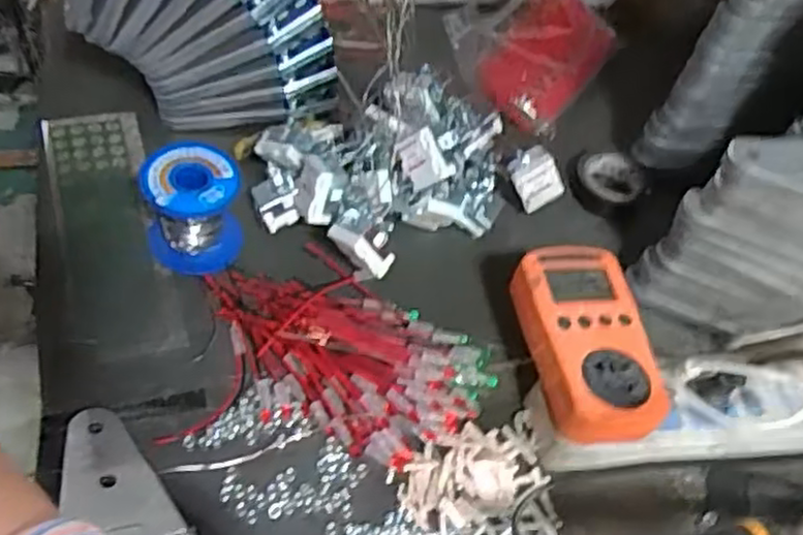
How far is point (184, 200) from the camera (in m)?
0.461
